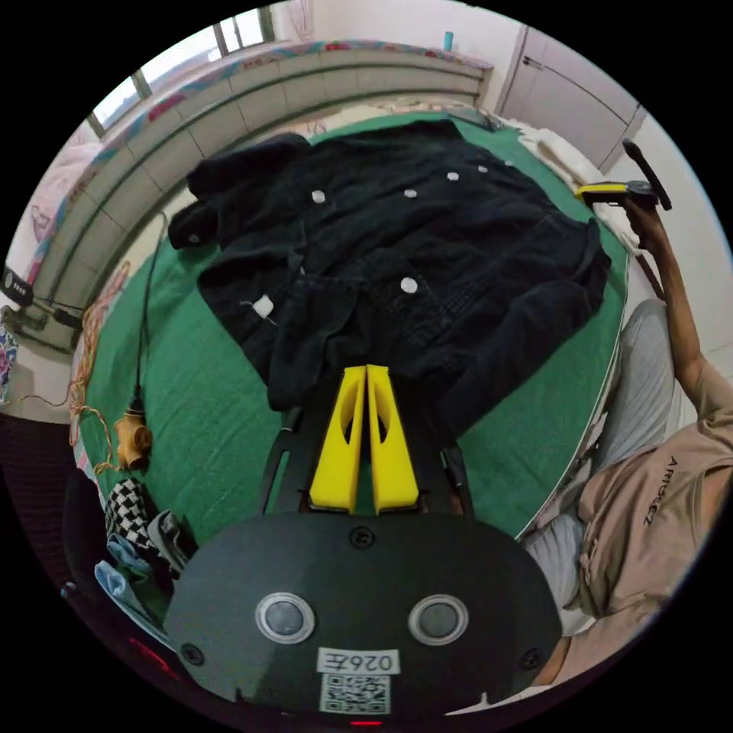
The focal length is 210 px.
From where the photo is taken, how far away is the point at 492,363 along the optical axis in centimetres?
18.6

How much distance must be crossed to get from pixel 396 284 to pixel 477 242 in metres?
0.134

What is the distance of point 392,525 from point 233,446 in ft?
0.731

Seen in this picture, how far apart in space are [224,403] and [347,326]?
163mm

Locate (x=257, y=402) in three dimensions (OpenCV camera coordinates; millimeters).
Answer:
(-119, 31, 208)

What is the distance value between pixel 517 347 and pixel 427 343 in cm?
9.4

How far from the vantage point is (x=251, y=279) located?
0.219 meters

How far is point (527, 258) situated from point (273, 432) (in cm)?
37.8

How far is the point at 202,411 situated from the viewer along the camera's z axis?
20.7cm

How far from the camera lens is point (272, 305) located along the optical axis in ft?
0.708

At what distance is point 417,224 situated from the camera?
0.232m

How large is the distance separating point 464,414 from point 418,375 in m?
0.057

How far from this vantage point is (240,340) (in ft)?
0.697

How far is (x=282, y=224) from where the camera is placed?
0.783ft

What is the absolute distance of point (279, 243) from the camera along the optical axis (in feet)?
0.747

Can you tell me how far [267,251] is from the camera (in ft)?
0.708

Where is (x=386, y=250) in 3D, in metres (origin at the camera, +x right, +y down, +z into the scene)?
(0.019, -0.141, 0.226)

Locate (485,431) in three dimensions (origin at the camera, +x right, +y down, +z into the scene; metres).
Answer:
(0.121, 0.061, 0.200)
